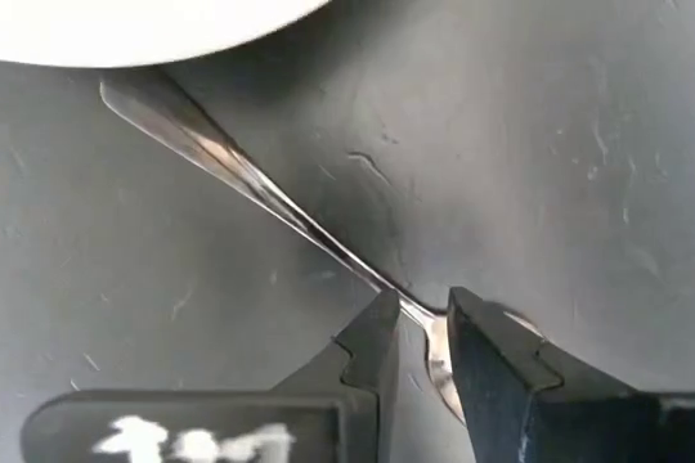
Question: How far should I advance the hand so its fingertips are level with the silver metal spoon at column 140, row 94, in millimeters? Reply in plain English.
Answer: The approach depth from the fingertips to the silver metal spoon at column 140, row 94 is about 48 mm.

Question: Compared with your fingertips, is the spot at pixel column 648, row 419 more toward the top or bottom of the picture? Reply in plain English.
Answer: The spot at pixel column 648, row 419 is nearer the bottom of the picture than the fingertips.

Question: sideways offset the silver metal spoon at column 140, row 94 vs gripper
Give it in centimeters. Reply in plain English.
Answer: Lining my fingers up with the silver metal spoon at column 140, row 94 takes a sideways move of 9.0 cm to the left.

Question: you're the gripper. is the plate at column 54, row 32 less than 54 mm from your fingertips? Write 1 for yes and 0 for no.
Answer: 0

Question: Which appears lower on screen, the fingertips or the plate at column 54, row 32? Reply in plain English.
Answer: The fingertips are lower in the picture.

